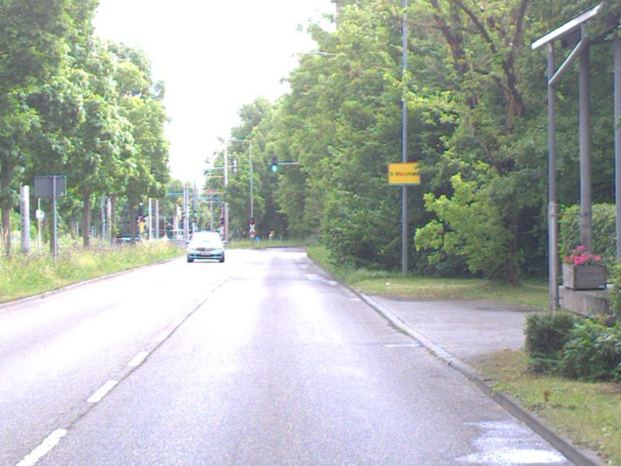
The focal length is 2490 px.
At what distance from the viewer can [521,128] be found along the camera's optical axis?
6055 centimetres

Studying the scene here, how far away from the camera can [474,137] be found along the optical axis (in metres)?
60.9

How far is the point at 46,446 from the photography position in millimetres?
17636

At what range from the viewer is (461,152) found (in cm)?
6720

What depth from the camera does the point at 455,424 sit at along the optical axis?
19.6m

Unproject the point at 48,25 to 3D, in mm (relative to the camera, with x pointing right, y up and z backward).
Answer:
(-5084, 4016, -48282)

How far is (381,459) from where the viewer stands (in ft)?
54.7

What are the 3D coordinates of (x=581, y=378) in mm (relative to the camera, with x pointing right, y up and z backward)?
(2575, -1370, -23632)

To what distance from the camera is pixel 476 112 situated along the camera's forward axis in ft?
184

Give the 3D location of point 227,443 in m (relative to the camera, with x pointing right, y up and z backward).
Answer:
(-0.60, -1.51, -17.89)

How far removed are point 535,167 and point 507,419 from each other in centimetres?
3506

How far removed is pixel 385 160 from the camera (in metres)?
74.0

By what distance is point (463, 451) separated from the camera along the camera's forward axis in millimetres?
17217
